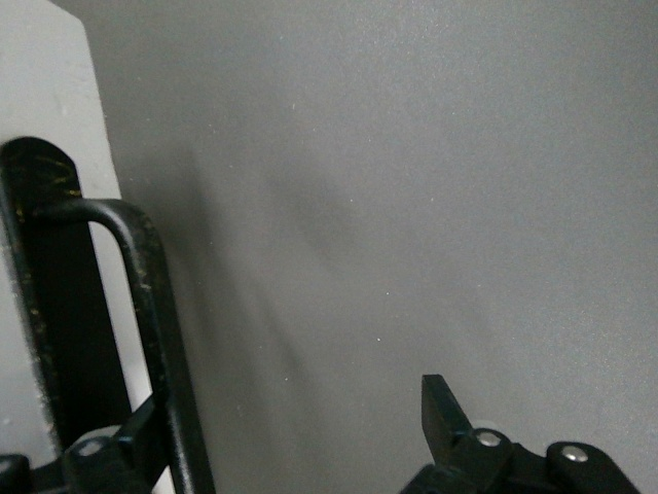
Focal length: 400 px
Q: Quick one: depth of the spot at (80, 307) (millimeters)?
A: 146
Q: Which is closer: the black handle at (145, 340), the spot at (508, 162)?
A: black handle at (145, 340)
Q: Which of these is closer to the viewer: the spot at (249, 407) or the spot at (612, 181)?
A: spot at (612, 181)
